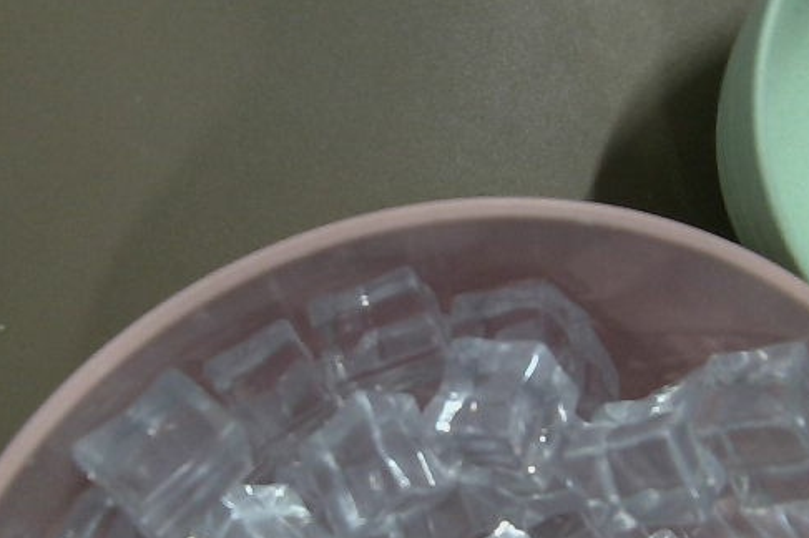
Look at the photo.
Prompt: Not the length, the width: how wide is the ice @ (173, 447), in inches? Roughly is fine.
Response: Approximately 1 inch.

